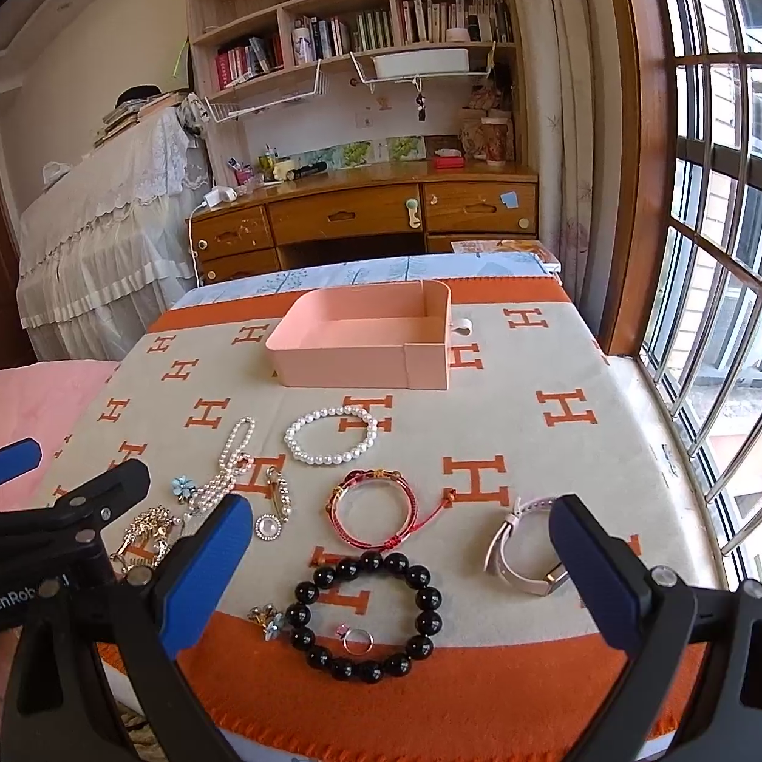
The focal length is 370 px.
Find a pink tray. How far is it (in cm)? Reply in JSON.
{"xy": [337, 327], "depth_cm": 43.4}
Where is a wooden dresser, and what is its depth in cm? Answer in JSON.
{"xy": [401, 206], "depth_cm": 99.0}
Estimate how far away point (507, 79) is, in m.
0.969
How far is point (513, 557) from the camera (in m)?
0.208
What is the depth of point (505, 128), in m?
0.947
